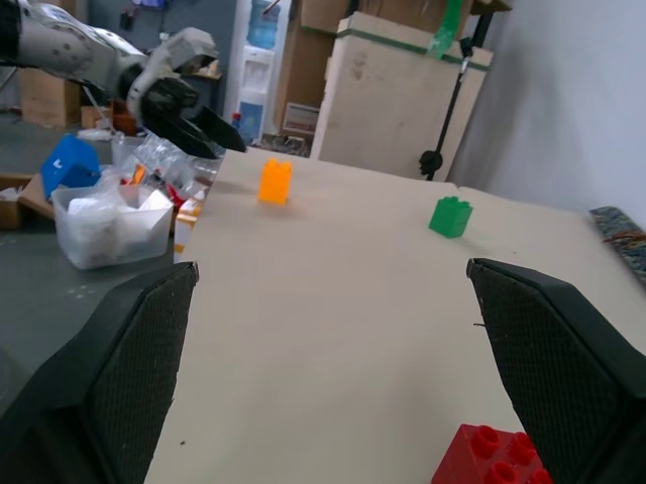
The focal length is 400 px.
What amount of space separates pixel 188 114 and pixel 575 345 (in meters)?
0.49

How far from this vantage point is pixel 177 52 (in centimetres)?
40.8

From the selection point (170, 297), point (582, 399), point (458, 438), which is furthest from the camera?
point (458, 438)

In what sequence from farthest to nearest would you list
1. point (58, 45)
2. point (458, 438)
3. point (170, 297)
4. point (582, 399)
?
point (58, 45)
point (458, 438)
point (170, 297)
point (582, 399)

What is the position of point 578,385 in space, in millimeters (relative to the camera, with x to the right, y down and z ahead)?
(42, 24, 64)

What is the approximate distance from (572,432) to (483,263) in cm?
4.1

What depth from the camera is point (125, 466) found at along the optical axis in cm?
6.3

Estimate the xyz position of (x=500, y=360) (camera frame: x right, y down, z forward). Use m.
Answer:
(0.041, 0.028, 0.089)

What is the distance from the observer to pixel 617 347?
62 mm

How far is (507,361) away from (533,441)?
0.02 meters

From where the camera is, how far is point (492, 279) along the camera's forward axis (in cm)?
9.3

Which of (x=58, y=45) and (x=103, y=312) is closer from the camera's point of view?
(x=103, y=312)

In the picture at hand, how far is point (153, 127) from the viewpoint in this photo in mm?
425

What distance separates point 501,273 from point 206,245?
0.29 m

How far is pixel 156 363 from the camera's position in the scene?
0.248ft

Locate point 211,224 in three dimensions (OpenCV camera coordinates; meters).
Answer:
(-0.101, -0.014, 0.378)

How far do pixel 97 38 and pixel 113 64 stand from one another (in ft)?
0.09

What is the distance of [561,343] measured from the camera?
0.07 meters

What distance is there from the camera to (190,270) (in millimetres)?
99

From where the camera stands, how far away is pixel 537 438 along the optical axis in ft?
0.25

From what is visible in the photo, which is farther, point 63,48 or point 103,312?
point 63,48

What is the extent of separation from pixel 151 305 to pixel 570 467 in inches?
3.14
